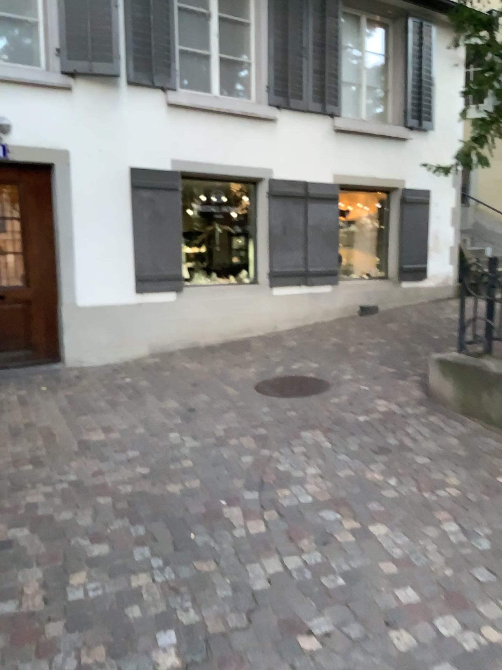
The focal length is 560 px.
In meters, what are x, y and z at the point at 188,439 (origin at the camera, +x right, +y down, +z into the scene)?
(-0.45, 0.82, 4.14)

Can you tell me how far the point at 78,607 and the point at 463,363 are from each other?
11.0 ft

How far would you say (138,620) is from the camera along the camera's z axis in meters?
2.21

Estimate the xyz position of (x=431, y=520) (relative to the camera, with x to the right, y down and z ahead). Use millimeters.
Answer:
(972, 1034, 3018)

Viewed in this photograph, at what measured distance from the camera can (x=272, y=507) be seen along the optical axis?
314 cm

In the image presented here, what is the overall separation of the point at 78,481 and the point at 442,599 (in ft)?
7.11

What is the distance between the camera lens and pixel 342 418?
4555 mm

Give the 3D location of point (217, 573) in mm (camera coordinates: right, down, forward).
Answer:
(-148, 1106, 2541)

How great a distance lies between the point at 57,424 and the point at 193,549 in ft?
7.42

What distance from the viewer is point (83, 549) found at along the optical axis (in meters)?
2.70

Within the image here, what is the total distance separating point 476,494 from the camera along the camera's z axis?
331 centimetres

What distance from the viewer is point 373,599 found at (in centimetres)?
237

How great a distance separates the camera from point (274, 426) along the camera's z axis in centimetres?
441

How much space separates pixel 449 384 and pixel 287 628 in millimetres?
2899

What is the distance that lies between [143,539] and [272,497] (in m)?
0.81

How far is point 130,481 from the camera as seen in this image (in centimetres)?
346

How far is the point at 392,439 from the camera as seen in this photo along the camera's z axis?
4109 millimetres
